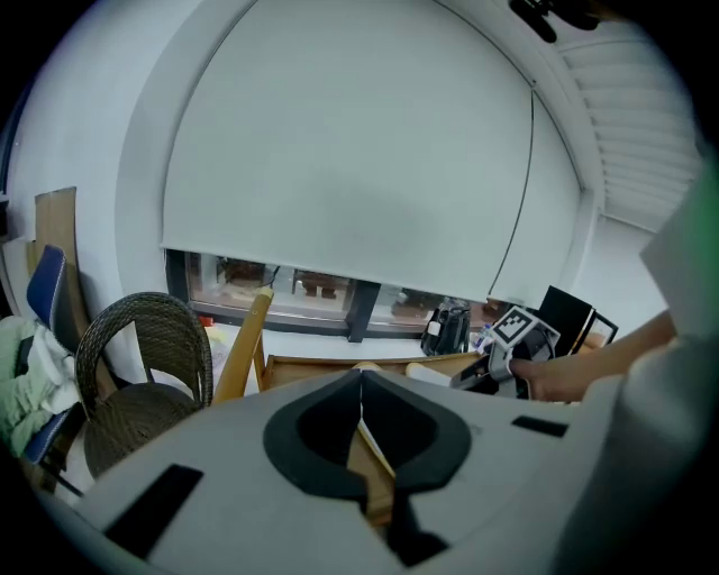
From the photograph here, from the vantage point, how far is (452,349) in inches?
33.87

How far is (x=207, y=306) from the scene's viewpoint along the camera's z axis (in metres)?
0.691

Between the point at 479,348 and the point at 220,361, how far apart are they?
1568mm

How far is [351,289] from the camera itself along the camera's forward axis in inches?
36.62

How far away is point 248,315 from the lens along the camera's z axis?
0.727 ft

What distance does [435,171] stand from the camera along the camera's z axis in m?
0.592

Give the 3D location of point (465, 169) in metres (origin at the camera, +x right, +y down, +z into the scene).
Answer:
(0.493, -0.550, 0.616)

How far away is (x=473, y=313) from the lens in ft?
4.914

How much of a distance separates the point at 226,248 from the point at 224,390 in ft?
1.861

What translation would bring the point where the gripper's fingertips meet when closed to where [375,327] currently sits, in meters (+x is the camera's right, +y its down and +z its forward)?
(0.092, 0.184, 0.883)

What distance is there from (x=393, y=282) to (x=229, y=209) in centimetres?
69.6

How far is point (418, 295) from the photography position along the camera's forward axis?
1255mm

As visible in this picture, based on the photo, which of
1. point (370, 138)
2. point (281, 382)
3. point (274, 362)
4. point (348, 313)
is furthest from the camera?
point (348, 313)

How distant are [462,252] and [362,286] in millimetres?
544

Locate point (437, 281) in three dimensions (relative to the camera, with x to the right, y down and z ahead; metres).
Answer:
(0.395, -0.032, 0.810)

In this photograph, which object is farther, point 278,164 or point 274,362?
point 278,164

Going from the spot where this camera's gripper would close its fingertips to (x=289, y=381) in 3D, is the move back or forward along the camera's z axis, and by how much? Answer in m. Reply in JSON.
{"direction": "forward", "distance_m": 0.170}

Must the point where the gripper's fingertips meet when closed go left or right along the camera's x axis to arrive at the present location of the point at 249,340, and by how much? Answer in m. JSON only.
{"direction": "left", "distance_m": 0.144}

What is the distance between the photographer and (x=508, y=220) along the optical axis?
0.800 metres

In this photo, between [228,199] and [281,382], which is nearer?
[281,382]

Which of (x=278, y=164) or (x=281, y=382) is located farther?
(x=278, y=164)

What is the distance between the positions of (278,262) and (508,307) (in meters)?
2.041

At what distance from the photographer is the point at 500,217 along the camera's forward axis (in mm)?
773

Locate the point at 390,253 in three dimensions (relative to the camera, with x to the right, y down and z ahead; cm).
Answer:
(12.9, -14.2, 68.4)

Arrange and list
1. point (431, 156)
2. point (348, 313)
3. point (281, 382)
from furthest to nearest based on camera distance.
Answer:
1. point (348, 313)
2. point (431, 156)
3. point (281, 382)

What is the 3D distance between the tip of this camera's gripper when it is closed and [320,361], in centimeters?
26.0

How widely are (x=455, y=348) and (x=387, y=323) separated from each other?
1.433 ft
